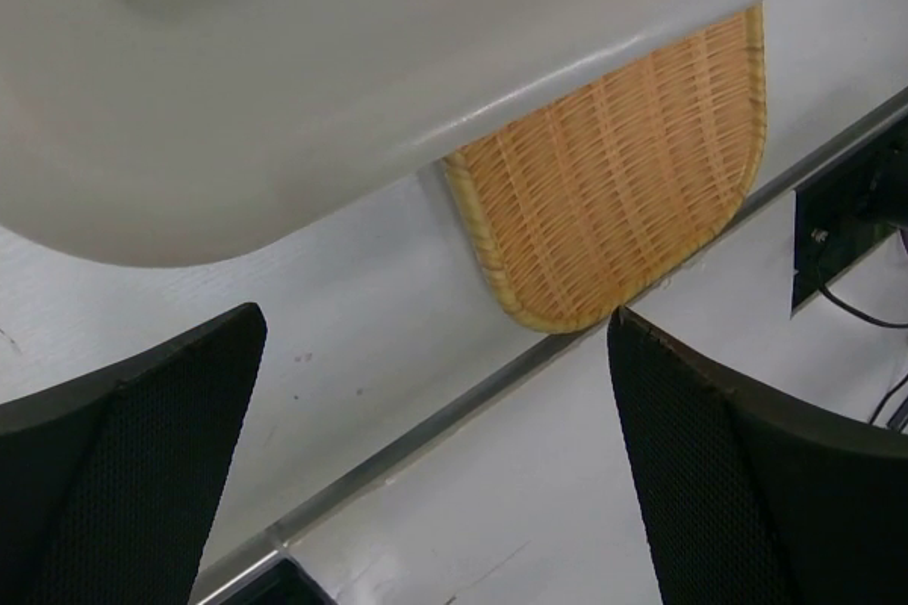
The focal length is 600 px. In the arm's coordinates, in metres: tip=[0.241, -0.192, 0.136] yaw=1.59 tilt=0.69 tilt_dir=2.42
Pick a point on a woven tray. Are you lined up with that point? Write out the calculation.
Woven tray: at (584, 200)
Going straight down, the gripper lands at: (295, 185)
Offset right in the image ≈ 0.155 m
Offset up in the image ≈ -0.029 m
Image right, in the arm's axes = (cos(yaw), sin(yaw)) = (cos(1.59), sin(1.59)) = (-0.019, 1.000)
Image up, in the arm's axes = (-sin(yaw), cos(yaw)) = (-1.000, -0.019)
Move = offset right · image right + offset up · image up = 0.155 · (-0.019, 1.000) + (-0.029) · (-1.000, -0.019) = (0.026, 0.156) m
Target = tip + move = (0.241, -0.192) + (0.026, 0.156) = (0.267, -0.036) m
Distance to move = √(0.026² + 0.156²) = 0.158 m
Lined up (within 0.02 m)? 0.158 ≥ 0.02, so no
